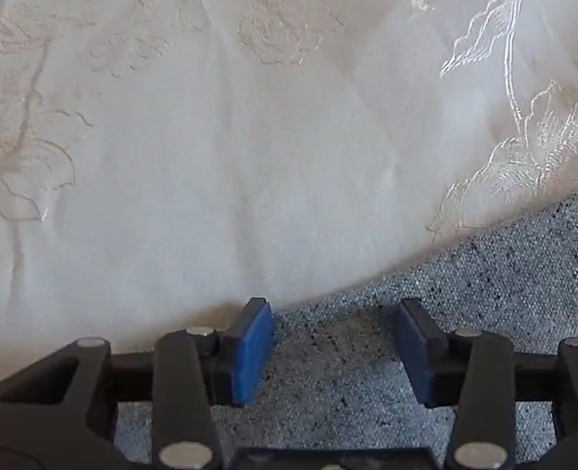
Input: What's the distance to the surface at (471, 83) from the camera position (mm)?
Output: 180
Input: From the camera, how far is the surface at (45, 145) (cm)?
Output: 18.5
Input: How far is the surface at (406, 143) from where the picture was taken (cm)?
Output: 17.2
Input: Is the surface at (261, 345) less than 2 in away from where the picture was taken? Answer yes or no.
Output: no
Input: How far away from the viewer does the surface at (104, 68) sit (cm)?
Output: 20.1
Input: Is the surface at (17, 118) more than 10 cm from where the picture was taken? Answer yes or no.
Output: yes
